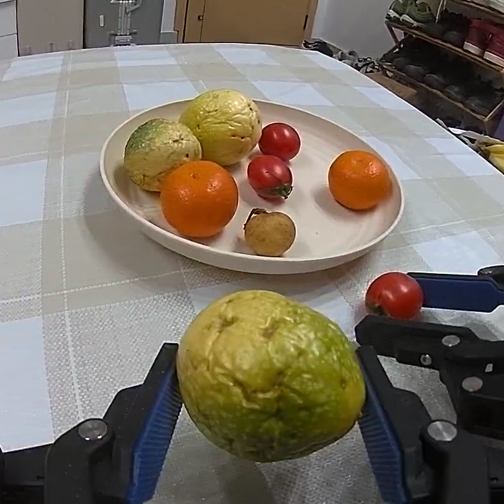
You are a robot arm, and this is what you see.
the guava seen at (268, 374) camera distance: 83 mm
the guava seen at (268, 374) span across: 44 mm
